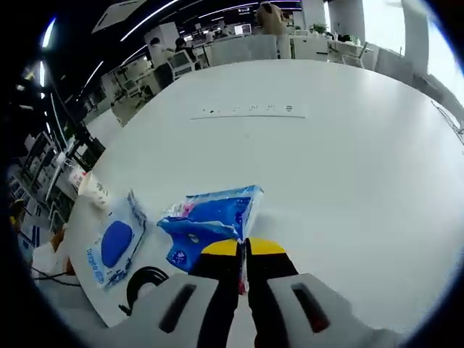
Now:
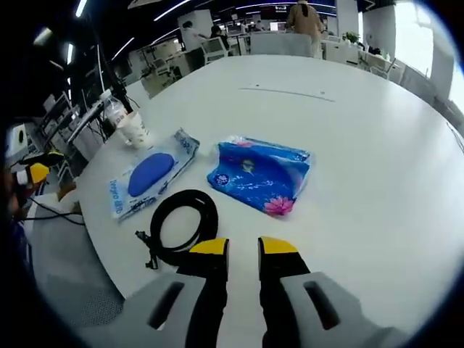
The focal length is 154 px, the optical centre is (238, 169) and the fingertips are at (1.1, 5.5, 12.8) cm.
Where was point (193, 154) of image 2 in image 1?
[144, 227]
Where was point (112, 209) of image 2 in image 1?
[95, 279]
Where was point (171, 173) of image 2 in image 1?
[131, 246]
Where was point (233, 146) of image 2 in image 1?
[173, 221]
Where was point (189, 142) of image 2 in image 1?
[138, 214]
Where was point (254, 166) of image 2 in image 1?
[198, 237]
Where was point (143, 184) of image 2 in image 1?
[113, 256]
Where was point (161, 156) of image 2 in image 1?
[120, 225]
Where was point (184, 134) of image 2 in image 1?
[134, 201]
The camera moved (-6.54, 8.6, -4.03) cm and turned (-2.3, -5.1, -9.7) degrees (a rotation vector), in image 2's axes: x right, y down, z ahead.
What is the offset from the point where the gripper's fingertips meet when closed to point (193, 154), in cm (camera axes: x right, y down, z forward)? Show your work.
In image 1: (144, 227)
Lens distortion: too large to triangulate
Estimated depth: about 25.3 cm
Right of the camera: about -7.6 cm
Down from the camera: about -2.7 cm
From the fingertips = (right, down, depth) - fingertips = (-7.6, -2.7, 25.3) - (1.1, 5.5, 12.8) = (-8.7, -8.2, 12.5) cm
Between the fingers? no
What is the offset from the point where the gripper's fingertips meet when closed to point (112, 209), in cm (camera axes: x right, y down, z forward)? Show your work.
In image 1: (95, 279)
Lens distortion: too large to triangulate
Estimated depth: about 20.5 cm
Right of the camera: about -23.5 cm
Down from the camera: about 7.3 cm
From the fingertips = (right, down, depth) - fingertips = (-23.5, 7.3, 20.5) - (1.1, 5.5, 12.8) = (-24.6, 1.8, 7.7) cm
Between the fingers? no
